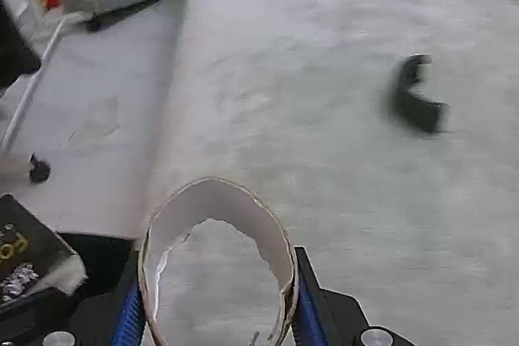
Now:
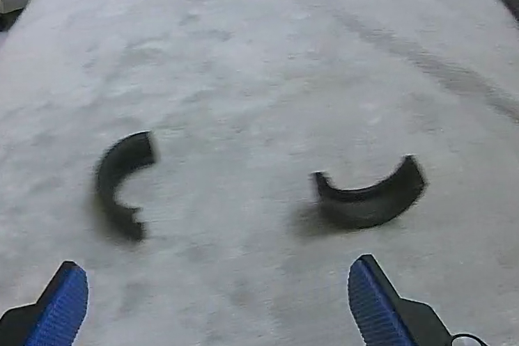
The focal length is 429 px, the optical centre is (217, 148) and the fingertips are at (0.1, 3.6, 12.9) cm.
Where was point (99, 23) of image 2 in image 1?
out of view
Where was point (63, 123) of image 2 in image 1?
[321, 59]
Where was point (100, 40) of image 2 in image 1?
[313, 1]
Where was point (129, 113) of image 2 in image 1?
[379, 51]
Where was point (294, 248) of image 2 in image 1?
out of view
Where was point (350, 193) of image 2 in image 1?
out of view
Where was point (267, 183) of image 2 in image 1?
[501, 95]
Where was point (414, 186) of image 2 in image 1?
out of view
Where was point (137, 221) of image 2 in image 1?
[439, 115]
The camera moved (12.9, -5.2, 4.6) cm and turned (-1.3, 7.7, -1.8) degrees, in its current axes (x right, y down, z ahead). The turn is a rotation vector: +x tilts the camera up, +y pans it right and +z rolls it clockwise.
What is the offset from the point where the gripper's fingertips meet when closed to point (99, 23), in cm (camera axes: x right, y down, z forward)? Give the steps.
Same point in image 1: out of view, so can't triangulate
Depth by eye ≈ 33.0 cm
Right of the camera ≈ -9.6 cm
Down from the camera ≈ -10.2 cm
From the fingertips = (right, down, depth) - fingertips = (-9.6, -10.2, 33.0) - (0.1, 3.6, 12.9) = (-9.7, -13.8, 20.1) cm
Between the fingers? no
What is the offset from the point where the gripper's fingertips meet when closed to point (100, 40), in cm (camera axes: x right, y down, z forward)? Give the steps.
Same point in image 1: (313, 1)
Lens distortion: too large to triangulate
Depth by eye ≈ 31.1 cm
Right of the camera ≈ -8.9 cm
Down from the camera ≈ -8.3 cm
From the fingertips = (right, down, depth) - fingertips = (-8.9, -8.3, 31.1) - (0.1, 3.6, 12.9) = (-9.0, -11.9, 18.2) cm
Between the fingers? no
